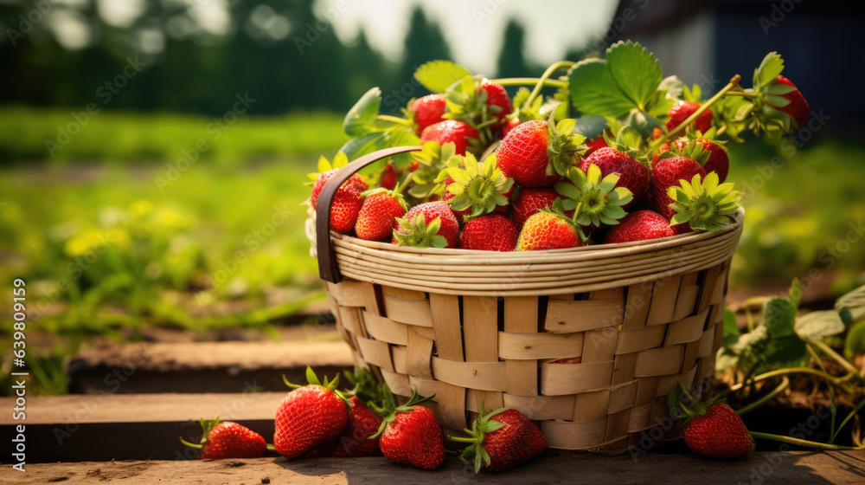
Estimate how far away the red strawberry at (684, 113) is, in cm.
98.5
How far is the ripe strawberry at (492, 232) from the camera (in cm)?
91.4
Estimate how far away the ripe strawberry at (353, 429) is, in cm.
94.9
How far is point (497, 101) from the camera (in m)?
0.992
